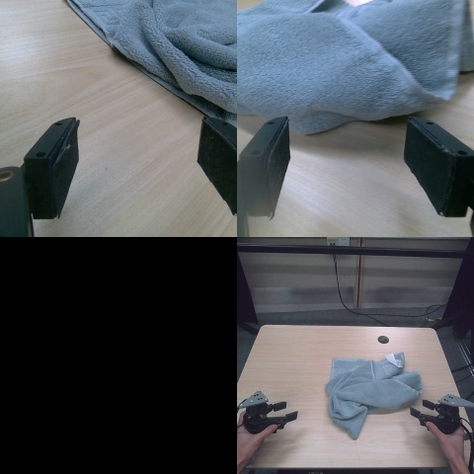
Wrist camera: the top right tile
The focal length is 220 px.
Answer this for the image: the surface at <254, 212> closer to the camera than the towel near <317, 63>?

Yes

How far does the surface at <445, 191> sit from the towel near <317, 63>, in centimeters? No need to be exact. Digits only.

12

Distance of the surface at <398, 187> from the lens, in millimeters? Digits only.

141

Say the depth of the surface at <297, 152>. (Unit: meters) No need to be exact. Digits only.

0.17

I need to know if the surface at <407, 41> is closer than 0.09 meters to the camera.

No

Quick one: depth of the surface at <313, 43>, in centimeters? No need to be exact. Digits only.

16

